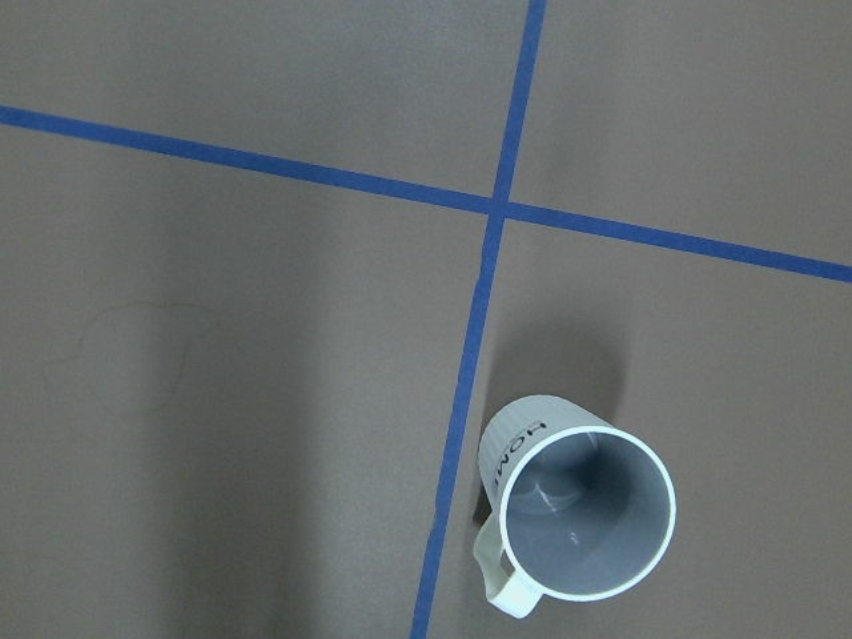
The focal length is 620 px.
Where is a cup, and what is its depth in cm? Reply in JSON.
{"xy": [575, 519], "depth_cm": 35.7}
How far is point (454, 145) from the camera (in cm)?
36.0
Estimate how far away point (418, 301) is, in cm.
36.5
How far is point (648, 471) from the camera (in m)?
0.305
